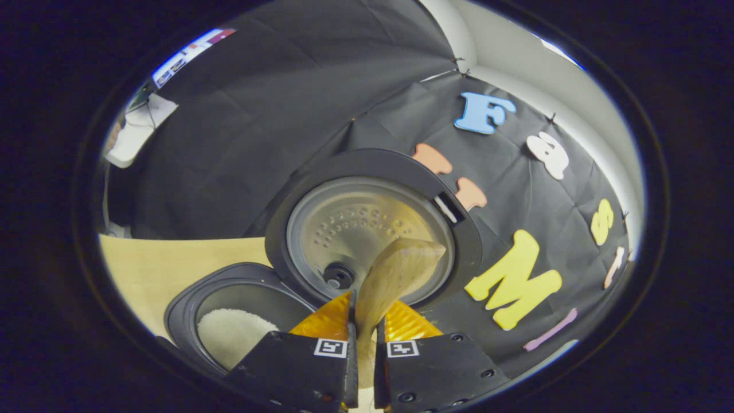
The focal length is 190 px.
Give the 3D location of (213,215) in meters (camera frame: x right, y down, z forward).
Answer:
(-0.664, -0.039, 0.644)

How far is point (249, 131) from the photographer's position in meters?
0.505

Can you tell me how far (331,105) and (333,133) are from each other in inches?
5.71

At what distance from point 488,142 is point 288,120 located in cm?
77.8

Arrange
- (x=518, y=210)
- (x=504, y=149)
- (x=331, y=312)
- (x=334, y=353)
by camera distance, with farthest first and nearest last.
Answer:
(x=504, y=149)
(x=518, y=210)
(x=331, y=312)
(x=334, y=353)

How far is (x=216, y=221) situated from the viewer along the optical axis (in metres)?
0.670

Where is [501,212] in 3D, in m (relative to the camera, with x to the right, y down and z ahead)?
(0.478, -0.044, 0.523)

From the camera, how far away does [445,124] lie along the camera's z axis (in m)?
0.644

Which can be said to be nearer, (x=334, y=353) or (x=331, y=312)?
(x=334, y=353)

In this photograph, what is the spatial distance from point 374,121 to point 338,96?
0.670 feet

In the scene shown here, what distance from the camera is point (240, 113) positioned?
0.461m

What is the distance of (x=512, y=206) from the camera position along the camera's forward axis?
511 millimetres

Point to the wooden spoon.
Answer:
(395, 275)

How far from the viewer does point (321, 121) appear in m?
0.614

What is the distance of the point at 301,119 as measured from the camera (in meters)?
0.563

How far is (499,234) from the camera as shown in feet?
1.678

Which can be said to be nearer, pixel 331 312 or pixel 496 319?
pixel 331 312

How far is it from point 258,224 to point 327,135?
1.838 feet
